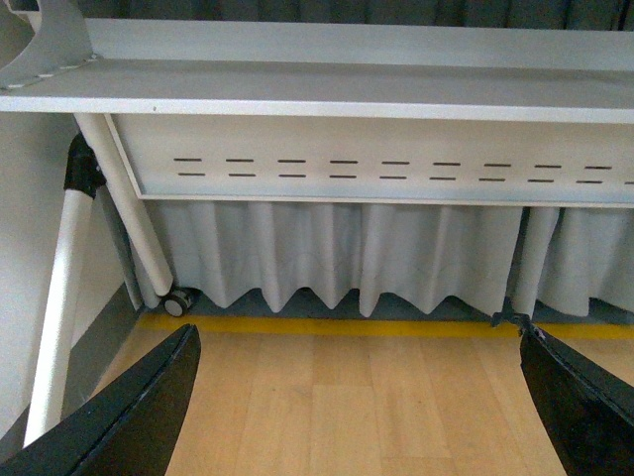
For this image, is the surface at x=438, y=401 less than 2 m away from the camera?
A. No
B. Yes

B.

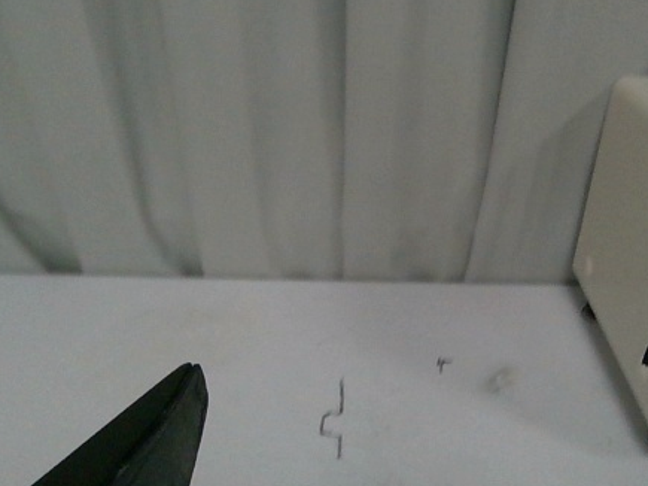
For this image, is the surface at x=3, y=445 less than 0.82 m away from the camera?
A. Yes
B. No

A.

